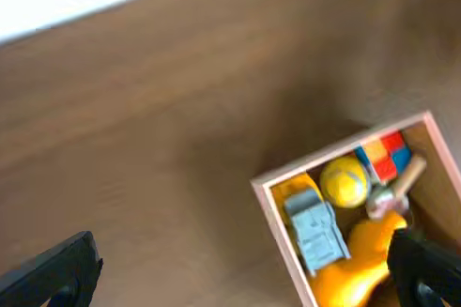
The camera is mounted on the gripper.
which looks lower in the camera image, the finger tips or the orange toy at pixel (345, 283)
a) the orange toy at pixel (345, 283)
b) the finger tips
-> a)
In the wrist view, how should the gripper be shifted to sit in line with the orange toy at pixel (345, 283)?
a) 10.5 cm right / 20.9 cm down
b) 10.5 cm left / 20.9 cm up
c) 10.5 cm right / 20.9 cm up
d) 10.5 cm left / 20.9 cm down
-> a)
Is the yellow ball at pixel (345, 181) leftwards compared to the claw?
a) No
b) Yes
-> a)
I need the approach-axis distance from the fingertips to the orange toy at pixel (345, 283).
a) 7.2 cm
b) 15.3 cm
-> b)
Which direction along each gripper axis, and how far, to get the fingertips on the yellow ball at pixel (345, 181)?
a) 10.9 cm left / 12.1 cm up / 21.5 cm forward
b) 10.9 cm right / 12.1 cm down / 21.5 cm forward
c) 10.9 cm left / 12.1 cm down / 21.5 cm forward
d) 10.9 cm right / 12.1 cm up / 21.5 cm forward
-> b)
